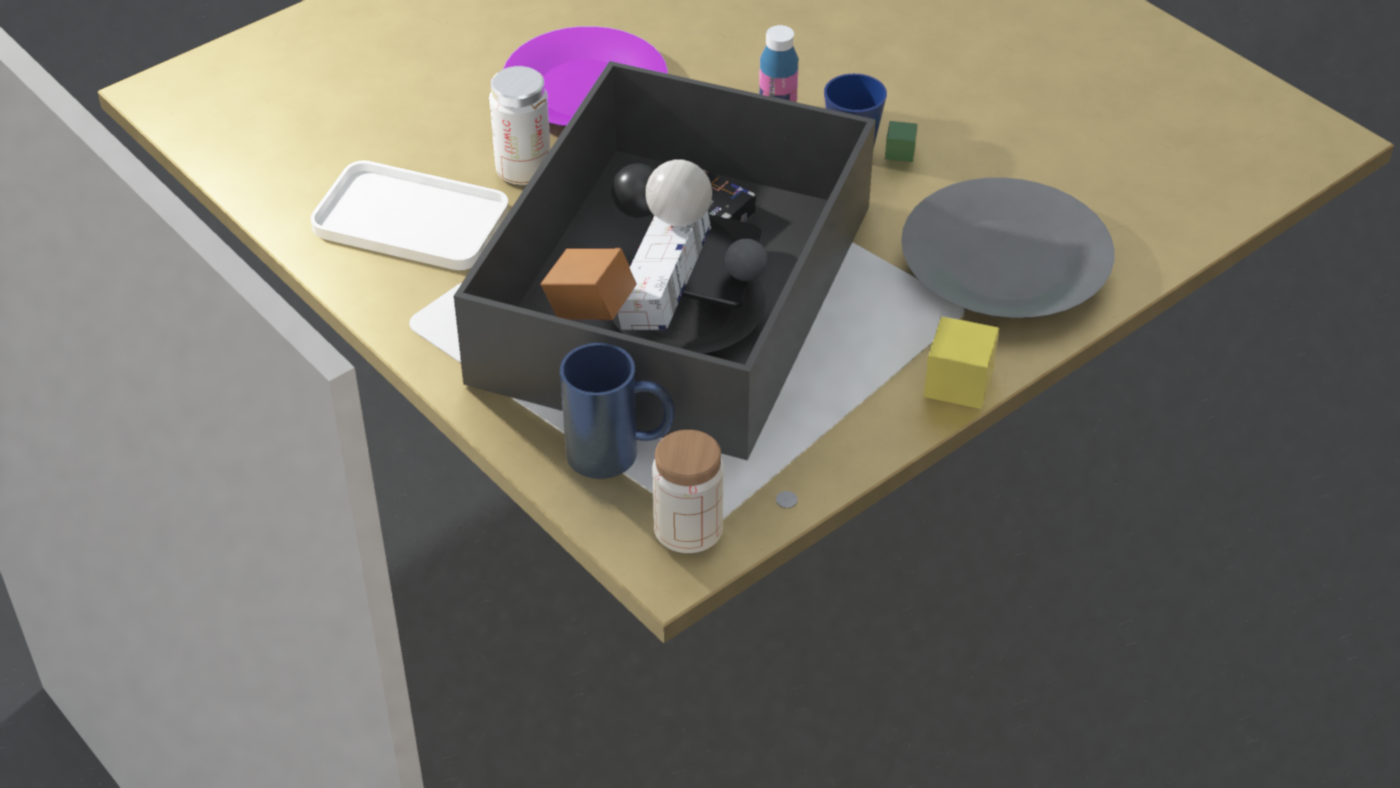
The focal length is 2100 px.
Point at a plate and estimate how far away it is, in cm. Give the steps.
Position in the image: (1008, 247)
Edge pixels: (902, 236), (1113, 257)
Size in pixels = sqrt((1113 - 902)^2 + (257 - 236)^2) = 212 px
Actual size: about 22.1 cm
Distance from the camera = focal length * actual size / size in pixels = 2100 * 22.1 / 212 = 218.9 cm
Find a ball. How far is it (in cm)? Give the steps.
Position in the image: (678, 193)
Edge pixels: (646, 193), (711, 193)
Size in pixels = 711 - 646 = 65 px
Actual size: about 6.5 cm
Distance from the camera = focal length * actual size / size in pixels = 2100 * 6.5 / 65 = 210.0 cm
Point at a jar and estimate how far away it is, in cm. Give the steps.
Position in the image: (519, 123)
Edge pixels: (492, 127), (548, 123)
Size in pixels = sqrt((548 - 492)^2 + (127 - 123)^2) = 56 px
Actual size: about 6.0 cm
Distance from the camera = focal length * actual size / size in pixels = 2100 * 6.0 / 56 = 225.0 cm
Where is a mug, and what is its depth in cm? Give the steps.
Position in the image: (605, 410)
Edge pixels: (614, 345), (622, 472)
Size in pixels = sqrt((622 - 614)^2 + (472 - 345)^2) = 127 px
Actual size: about 12.2 cm
Distance from the camera = focal length * actual size / size in pixels = 2100 * 12.2 / 127 = 201.7 cm
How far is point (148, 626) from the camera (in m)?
2.201
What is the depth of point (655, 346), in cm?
195.4
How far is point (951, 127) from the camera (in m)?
2.384
